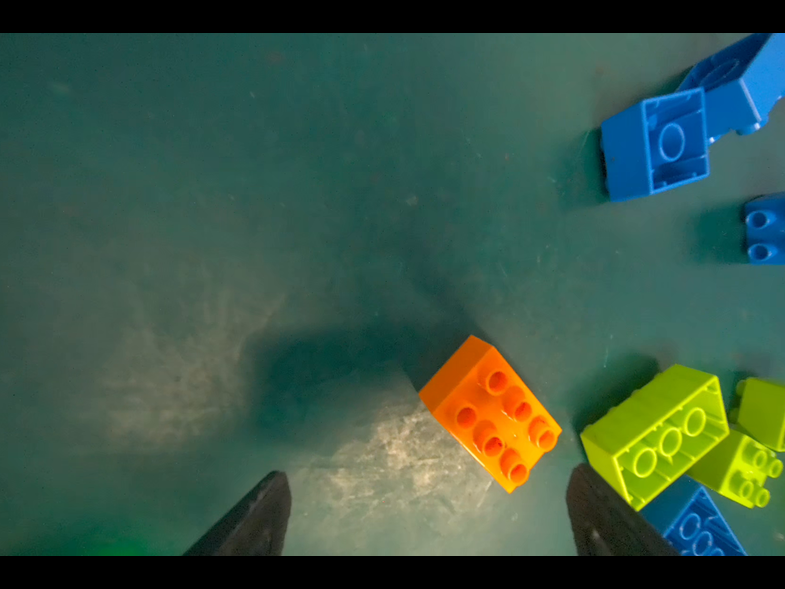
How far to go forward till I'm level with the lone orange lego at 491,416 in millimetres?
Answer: 26 millimeters
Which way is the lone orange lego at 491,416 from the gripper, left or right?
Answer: right
